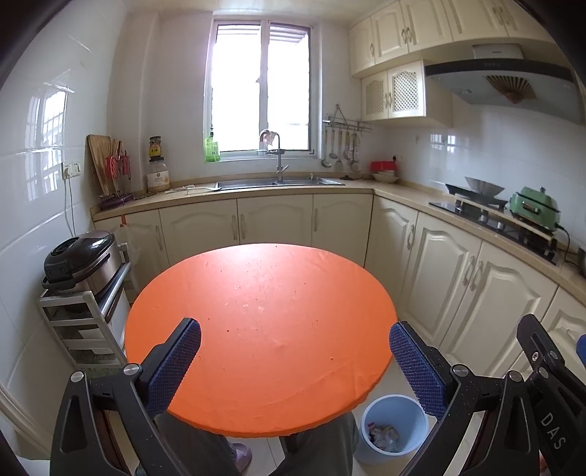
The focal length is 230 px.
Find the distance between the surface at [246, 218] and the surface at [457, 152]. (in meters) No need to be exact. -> 1.5 m
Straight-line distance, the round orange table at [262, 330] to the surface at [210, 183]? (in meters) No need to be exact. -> 1.5 m
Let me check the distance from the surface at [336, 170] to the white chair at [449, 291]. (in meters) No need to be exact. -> I can't find the white chair in this picture.
